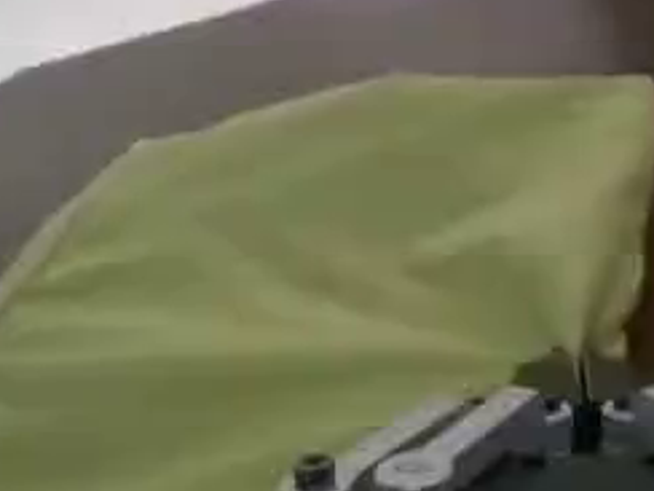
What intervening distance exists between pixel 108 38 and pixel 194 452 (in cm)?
83.8

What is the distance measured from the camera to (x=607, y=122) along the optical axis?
0.267 m

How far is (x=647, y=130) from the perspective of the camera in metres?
0.261

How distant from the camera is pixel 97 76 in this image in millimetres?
758

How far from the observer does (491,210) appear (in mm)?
257

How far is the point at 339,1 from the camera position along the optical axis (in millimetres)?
626

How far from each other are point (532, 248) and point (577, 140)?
0.170ft

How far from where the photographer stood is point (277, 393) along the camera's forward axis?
24.7cm

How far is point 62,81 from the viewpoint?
2.628 feet

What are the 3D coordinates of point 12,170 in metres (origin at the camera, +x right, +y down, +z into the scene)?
(-0.205, -0.053, 0.648)

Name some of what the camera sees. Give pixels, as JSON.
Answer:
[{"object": "shirt", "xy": [288, 325]}]

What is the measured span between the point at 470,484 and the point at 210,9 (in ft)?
2.818

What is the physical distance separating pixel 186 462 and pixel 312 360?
0.041m

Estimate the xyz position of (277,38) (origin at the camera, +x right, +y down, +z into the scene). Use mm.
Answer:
(-32, -143, 619)

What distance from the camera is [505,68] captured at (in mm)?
410

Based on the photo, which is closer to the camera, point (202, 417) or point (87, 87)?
point (202, 417)
